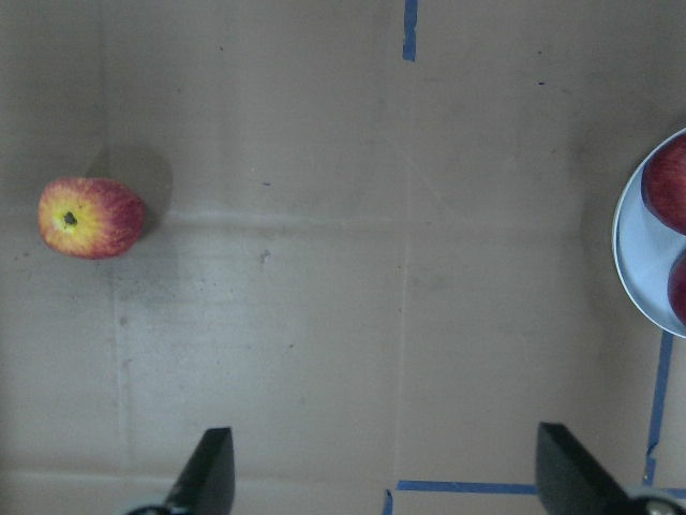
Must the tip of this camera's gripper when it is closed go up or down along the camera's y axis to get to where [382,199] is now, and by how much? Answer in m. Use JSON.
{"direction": "up", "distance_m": 0.106}

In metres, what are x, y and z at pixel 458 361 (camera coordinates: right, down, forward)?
(0.099, 0.090, 0.435)

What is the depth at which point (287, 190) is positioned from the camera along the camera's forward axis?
1.364ft

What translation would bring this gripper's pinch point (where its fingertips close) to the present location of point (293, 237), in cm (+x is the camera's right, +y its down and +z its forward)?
(-5.6, -7.4, 26.1)

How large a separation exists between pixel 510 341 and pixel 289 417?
0.205m

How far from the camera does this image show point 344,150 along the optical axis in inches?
16.16

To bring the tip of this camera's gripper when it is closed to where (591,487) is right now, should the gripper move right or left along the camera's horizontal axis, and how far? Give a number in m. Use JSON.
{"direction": "right", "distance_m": 0.044}

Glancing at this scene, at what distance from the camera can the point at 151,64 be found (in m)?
0.403

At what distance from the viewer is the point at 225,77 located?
0.403 metres

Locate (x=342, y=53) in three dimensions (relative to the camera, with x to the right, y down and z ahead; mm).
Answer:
(-2, -164, 399)

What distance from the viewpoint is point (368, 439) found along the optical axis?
0.447 meters

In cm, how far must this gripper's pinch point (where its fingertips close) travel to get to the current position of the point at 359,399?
28.9

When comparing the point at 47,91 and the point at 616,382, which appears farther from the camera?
the point at 616,382

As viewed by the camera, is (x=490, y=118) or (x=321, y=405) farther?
(x=321, y=405)

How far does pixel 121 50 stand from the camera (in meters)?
0.402

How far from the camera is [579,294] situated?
425 mm

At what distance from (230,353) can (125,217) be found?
14.4 centimetres

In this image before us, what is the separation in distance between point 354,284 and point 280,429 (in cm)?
14.8

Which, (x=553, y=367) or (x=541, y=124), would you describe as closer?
(x=541, y=124)

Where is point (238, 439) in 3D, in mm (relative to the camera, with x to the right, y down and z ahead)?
(-96, 163, 448)

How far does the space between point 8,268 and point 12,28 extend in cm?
19.9

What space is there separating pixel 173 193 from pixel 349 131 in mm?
157

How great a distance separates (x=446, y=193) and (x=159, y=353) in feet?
0.932

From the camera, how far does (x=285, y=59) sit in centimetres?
40.1

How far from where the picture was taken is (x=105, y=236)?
1.225 feet
